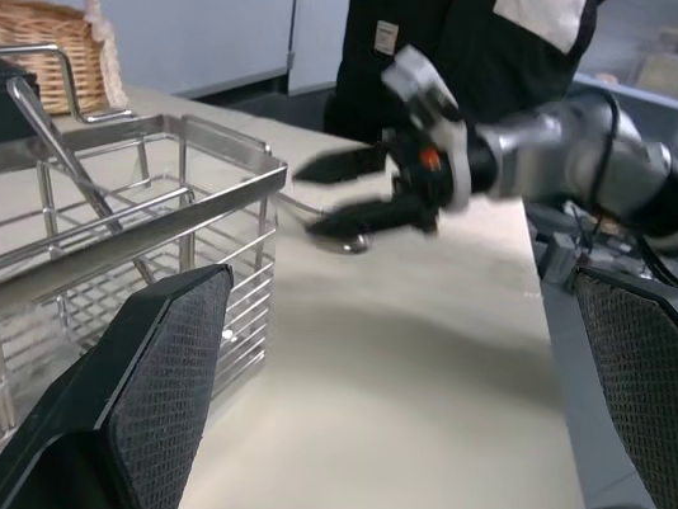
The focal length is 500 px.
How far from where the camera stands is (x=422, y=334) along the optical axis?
14.29 inches

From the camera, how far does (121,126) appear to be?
0.242 metres

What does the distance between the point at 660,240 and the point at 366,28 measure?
60.8 centimetres

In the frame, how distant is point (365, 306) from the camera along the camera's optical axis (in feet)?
1.250

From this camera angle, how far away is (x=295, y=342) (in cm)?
33.5

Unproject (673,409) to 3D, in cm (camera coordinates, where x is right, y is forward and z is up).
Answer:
(4.7, 6.8, -2.2)

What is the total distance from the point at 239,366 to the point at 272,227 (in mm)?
85

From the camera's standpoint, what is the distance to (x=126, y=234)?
0.165m

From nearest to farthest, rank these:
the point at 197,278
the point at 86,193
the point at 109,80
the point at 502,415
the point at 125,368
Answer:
the point at 125,368
the point at 197,278
the point at 86,193
the point at 502,415
the point at 109,80

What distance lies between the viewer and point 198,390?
0.084 m

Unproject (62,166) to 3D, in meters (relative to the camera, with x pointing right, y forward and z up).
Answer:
(-0.119, 0.218, 0.038)

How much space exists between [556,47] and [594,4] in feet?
0.277

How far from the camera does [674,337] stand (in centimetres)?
6.9

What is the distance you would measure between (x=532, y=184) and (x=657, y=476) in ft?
1.012

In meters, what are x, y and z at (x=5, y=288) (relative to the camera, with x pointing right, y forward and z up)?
(-0.087, 0.134, -0.009)

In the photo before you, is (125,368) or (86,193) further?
(86,193)

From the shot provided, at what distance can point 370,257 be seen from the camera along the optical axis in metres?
0.445

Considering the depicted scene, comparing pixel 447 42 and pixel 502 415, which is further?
pixel 447 42

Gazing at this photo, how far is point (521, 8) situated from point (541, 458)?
660 millimetres

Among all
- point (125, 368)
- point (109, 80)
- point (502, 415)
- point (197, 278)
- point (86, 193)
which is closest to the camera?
point (125, 368)

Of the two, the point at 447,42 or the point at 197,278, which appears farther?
the point at 447,42

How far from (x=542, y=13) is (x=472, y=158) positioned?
0.516 m

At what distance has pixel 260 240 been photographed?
0.790 ft
